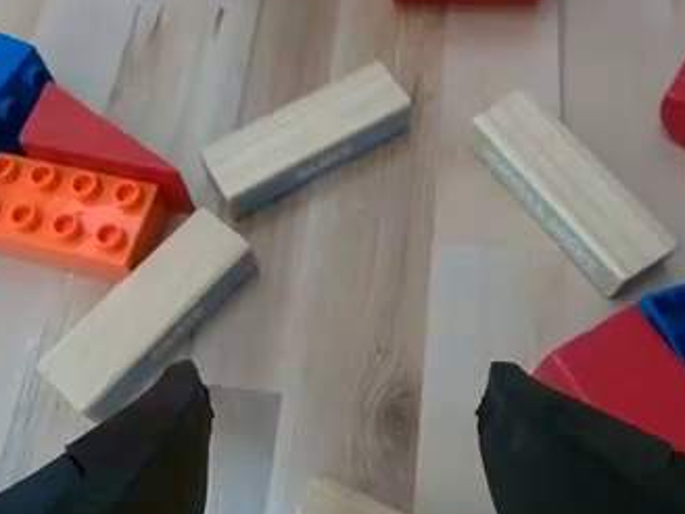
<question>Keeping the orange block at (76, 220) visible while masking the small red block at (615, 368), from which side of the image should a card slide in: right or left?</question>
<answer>right</answer>
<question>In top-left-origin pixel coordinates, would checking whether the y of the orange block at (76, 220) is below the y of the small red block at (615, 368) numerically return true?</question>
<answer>yes</answer>
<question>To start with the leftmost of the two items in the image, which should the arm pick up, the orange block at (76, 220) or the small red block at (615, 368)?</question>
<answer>the orange block</answer>
